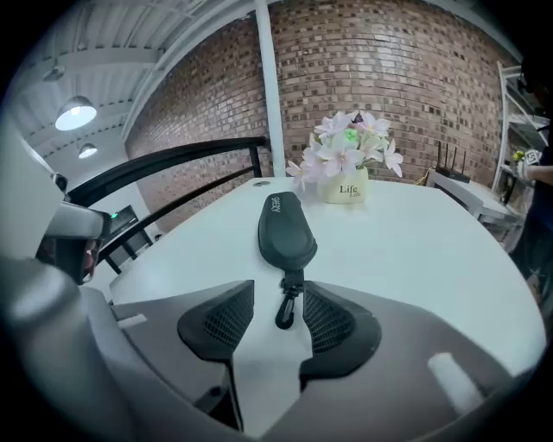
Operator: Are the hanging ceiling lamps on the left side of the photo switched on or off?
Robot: The hanging ceiling lamps are switched on.
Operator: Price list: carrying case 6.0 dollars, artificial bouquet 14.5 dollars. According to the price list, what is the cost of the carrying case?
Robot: 6.0 dollars
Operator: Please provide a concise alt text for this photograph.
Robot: A wide-angle view from a gripper shows a dark zippered-style case with a clip on a white table, with a pot of pale flowers behind it.
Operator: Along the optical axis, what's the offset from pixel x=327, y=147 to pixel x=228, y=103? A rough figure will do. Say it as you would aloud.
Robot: seven hundred sixty-nine millimetres
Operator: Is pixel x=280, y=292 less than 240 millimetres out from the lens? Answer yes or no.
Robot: yes
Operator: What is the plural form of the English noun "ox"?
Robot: Oxen
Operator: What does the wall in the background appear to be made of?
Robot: The wall in the background appears to be made of brick.
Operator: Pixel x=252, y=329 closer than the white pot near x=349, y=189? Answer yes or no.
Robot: yes
